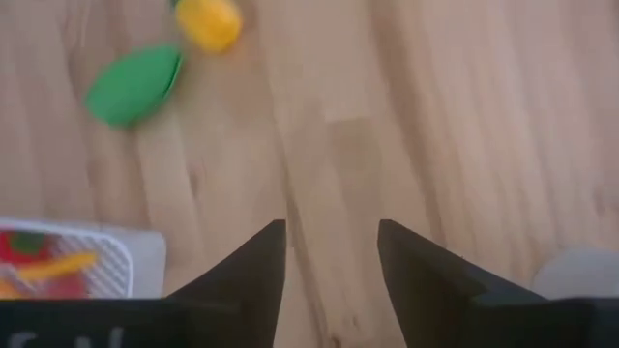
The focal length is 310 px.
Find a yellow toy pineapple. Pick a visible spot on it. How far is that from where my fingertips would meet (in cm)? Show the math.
Where the fingertips would meet: at (337, 229), depth ≈ 10.9 cm
Yellow toy pineapple: at (209, 19), depth ≈ 26.1 cm
Forward = object depth - fingertip depth = 26.1 - 10.9 = 15.2 cm
Right of the fingertips ≈ -9.2 cm
Down from the fingertips ≈ -14.9 cm
Distance = sqrt(forward^2 + right^2 + down^2) = sqrt(15.2^2 + (-9.2)^2 + (-14.9)^2) = 23.2 cm
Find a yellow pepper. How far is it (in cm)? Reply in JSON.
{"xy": [42, 271], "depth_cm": 26.7}
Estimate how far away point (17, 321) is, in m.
0.034
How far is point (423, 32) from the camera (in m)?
0.313
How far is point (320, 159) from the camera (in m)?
0.304
